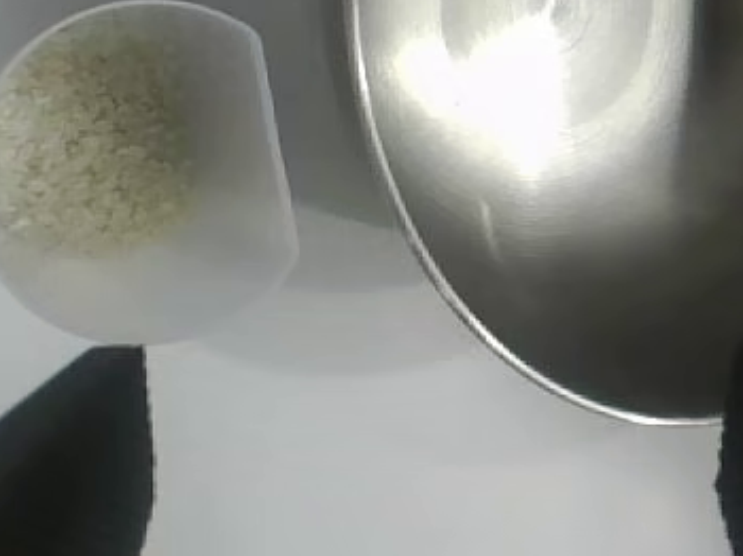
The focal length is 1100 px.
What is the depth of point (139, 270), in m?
0.311
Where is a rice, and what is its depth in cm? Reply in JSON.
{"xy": [83, 170], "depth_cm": 29.8}
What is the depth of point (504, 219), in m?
0.339
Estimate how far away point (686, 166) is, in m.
0.358
